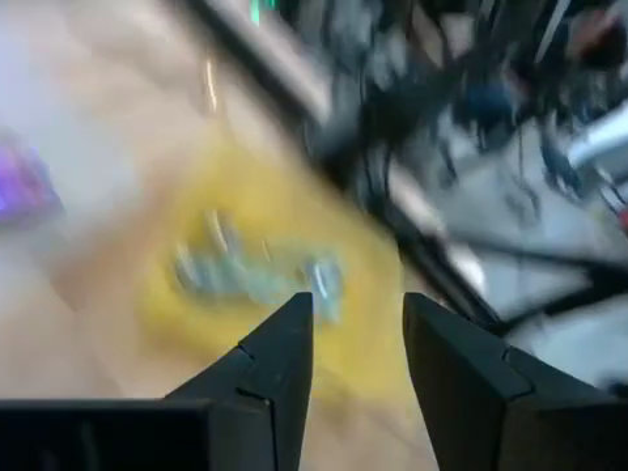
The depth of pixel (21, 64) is 374 mm.
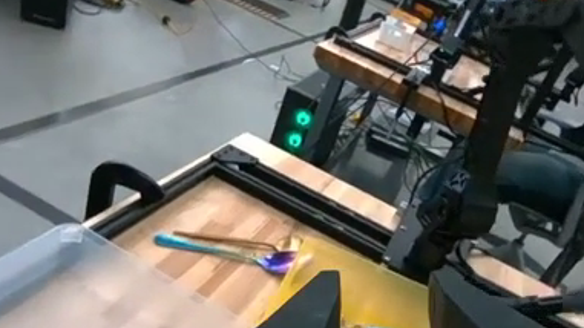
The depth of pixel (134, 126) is 2629 mm.
